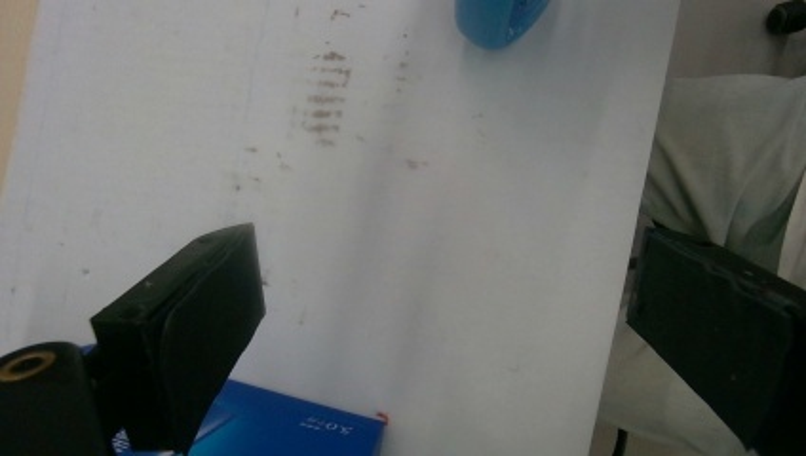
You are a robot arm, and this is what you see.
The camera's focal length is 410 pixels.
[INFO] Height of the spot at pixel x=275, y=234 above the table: 0.0 cm
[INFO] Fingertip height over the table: 18.8 cm
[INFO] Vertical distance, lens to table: 30.2 cm
